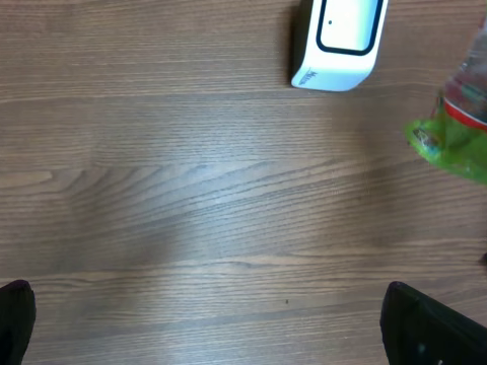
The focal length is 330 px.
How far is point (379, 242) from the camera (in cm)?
44.4
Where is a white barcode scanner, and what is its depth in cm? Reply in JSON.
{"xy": [338, 31], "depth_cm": 37.7}
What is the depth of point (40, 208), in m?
0.393
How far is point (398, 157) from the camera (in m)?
0.455
